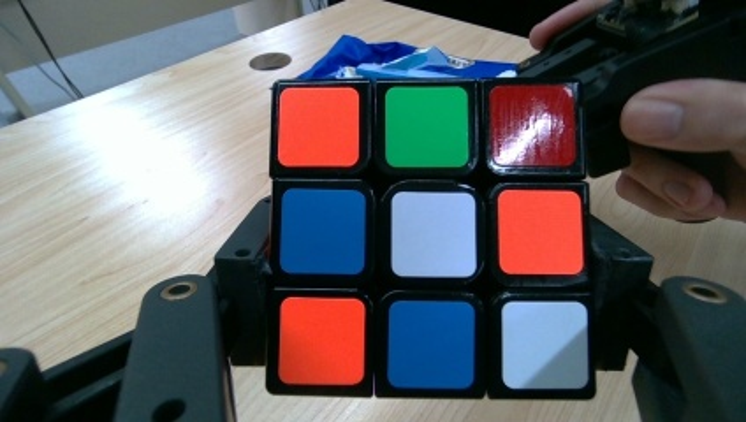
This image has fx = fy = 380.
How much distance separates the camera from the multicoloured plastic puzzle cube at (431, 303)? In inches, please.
3.0 inches or so.
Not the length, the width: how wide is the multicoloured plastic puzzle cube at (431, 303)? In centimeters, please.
Somewhere near 6.2 centimeters.
